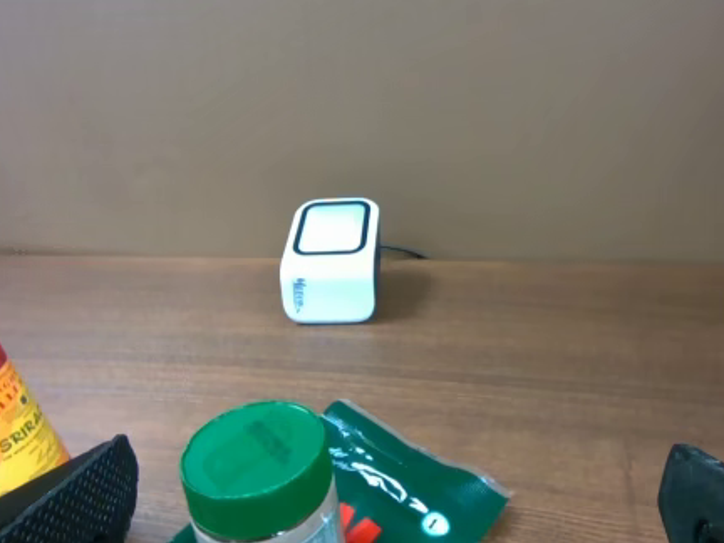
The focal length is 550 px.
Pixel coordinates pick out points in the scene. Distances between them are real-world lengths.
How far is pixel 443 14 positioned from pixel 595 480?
435 mm

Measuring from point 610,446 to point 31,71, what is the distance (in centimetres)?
73.3

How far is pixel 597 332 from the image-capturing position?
1.523 ft

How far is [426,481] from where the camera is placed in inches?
12.46

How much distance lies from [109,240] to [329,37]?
41.3cm

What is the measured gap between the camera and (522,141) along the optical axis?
1.834 feet

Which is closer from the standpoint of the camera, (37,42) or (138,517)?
(138,517)

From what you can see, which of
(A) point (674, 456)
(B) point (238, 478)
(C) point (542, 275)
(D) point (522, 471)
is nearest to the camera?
(A) point (674, 456)

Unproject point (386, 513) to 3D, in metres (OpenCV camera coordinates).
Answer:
(0.014, 0.133, 0.297)

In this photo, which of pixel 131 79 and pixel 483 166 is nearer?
pixel 483 166

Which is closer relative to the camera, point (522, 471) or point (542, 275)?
point (522, 471)

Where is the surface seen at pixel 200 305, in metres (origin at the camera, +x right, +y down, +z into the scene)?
(-0.171, 0.037, 0.593)

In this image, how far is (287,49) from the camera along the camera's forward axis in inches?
22.78

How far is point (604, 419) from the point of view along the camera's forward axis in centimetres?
36.6

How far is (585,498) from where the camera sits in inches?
12.13

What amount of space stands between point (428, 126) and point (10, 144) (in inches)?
21.27

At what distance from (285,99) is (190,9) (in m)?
0.134

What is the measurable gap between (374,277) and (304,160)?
0.198 m

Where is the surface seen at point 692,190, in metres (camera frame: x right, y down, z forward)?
(0.343, -0.084, 0.537)

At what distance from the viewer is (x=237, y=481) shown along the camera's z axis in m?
0.229

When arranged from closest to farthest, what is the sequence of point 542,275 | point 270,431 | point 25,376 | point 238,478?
point 238,478 → point 270,431 → point 25,376 → point 542,275

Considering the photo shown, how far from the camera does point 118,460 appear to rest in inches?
3.64

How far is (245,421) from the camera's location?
26.3 cm
